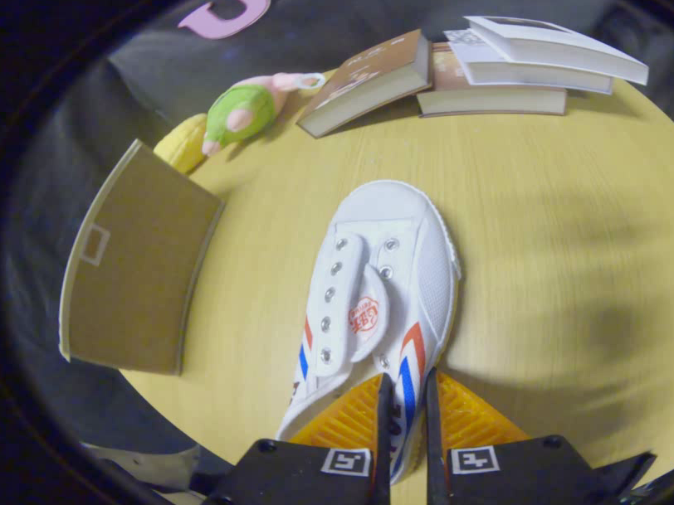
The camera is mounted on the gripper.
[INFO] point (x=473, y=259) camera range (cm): 17
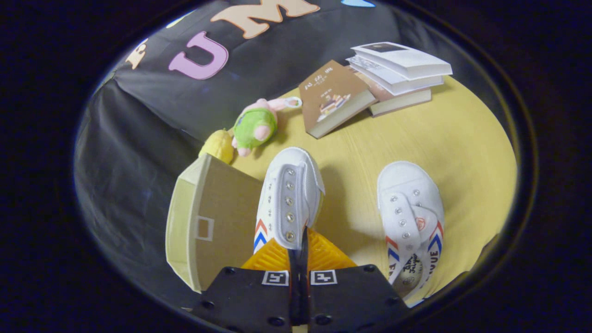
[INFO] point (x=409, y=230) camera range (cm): 13
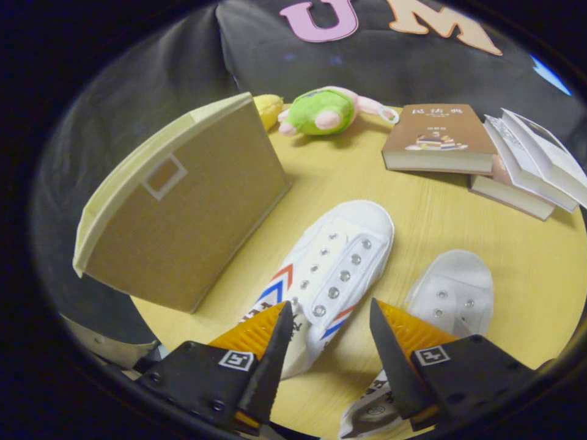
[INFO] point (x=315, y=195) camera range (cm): 29
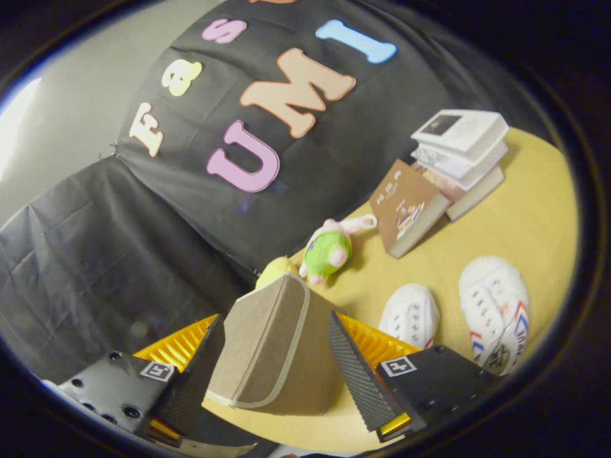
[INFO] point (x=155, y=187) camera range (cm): 92
